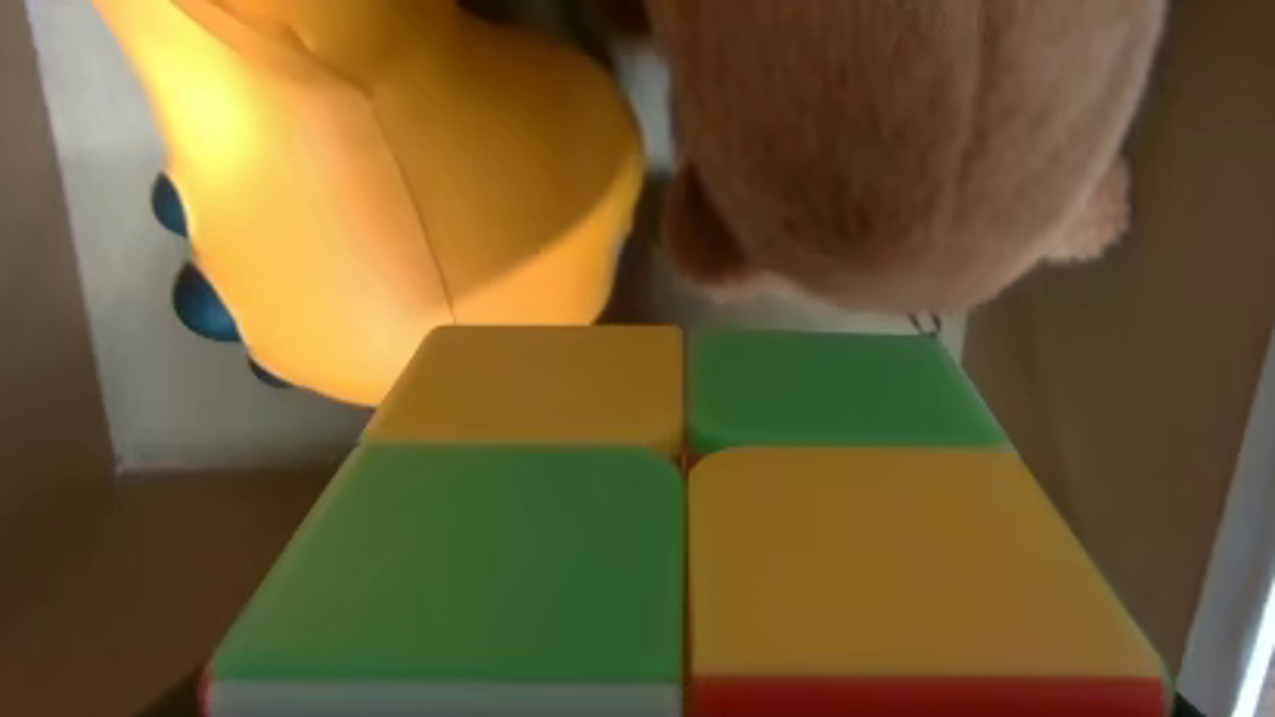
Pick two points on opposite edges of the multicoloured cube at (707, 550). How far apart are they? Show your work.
Actual size ≈ 5.0 cm
Opposite edges: (290, 550), (1081, 550)
Apparent size = 1081 - 290 = 791 px
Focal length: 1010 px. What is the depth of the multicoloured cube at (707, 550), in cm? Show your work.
Depth = focal length × actual size / apparent size = 1010 × 5.0 / 791 = 6.4 cm
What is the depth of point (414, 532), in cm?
6.4
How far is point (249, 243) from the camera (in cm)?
13.6
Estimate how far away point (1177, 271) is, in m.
0.131
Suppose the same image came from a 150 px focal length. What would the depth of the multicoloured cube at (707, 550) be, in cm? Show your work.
Depth = focal length × actual size / apparent size = 150 × 5.0 / 791 = 0.9 cm
